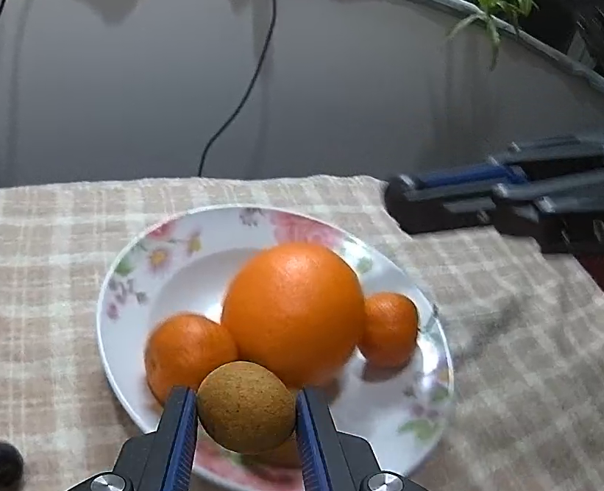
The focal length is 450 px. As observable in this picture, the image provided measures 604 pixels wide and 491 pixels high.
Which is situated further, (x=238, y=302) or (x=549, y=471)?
(x=549, y=471)

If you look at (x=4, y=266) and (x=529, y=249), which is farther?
(x=529, y=249)

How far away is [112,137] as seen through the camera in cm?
44.7

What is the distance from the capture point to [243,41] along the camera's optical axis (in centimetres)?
43.8

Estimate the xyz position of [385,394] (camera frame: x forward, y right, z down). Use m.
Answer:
(0.219, 0.043, 0.074)

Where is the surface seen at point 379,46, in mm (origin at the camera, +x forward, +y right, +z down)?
(503, 98, -239)

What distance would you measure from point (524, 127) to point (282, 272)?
0.685 m

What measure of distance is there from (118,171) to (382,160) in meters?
0.357

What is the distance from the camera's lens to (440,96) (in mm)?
592

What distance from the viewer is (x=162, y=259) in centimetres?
22.9

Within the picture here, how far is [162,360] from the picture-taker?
0.517ft

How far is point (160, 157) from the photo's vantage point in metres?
0.489

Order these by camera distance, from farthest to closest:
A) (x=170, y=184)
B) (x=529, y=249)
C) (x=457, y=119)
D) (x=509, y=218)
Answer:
(x=457, y=119)
(x=529, y=249)
(x=170, y=184)
(x=509, y=218)

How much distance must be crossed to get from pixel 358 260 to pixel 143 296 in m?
0.131

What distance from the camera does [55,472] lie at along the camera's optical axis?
149 mm

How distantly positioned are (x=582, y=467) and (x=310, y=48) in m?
0.468

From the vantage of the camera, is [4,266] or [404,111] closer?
[4,266]

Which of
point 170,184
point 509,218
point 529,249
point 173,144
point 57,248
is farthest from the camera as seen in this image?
point 173,144

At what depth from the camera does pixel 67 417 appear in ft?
0.558

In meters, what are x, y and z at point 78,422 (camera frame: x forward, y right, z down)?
(0.171, -0.098, 0.077)

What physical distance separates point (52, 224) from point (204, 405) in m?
0.207

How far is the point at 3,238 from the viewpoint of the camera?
23.4 centimetres

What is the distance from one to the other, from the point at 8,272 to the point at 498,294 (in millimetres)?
355
